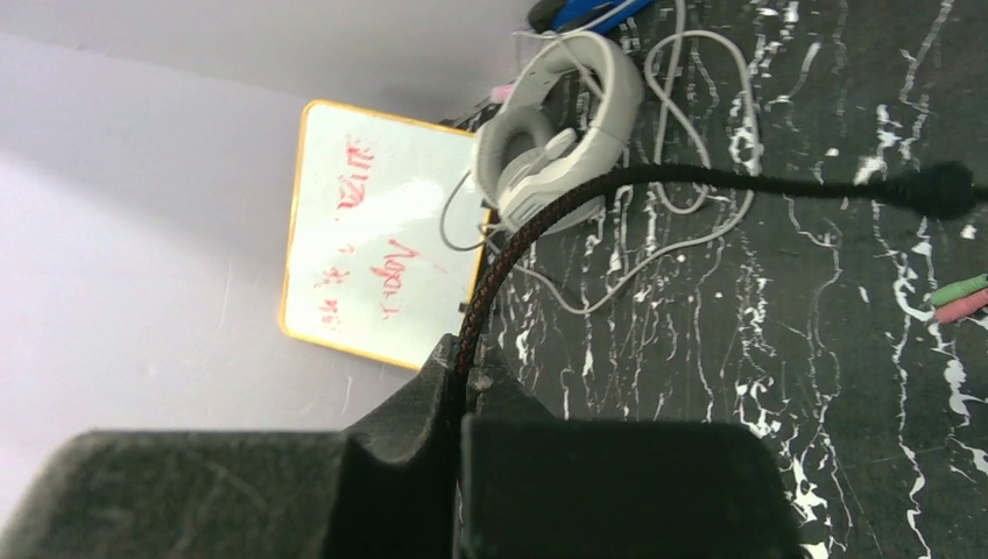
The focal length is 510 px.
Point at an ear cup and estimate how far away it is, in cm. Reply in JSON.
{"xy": [520, 121], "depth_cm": 55.5}
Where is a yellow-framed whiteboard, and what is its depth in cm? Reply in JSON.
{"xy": [379, 284], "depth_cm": 72.9}
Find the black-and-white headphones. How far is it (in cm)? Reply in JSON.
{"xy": [523, 179], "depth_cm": 47.9}
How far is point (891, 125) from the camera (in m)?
0.302
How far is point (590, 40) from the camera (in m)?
0.486
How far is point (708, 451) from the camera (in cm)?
3.3
